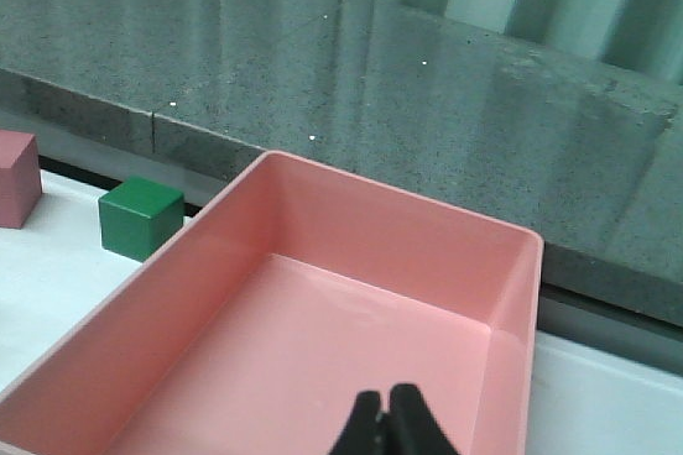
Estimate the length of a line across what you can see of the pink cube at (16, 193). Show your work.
Actual span ≈ 8.0 cm
Endpoints: (16, 132), (16, 228)
Apparent span = 228 - 132 = 96 px
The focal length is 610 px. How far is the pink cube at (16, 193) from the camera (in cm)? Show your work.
Distance = focal length * actual span / apparent span = 610 * 8.0 / 96 = 50.8 cm
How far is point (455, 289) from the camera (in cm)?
53.3
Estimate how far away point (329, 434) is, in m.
0.413
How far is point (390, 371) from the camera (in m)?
0.471
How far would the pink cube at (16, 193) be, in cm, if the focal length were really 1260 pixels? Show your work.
Distance = focal length * actual span / apparent span = 1260 * 8.0 / 96 = 105.0 cm
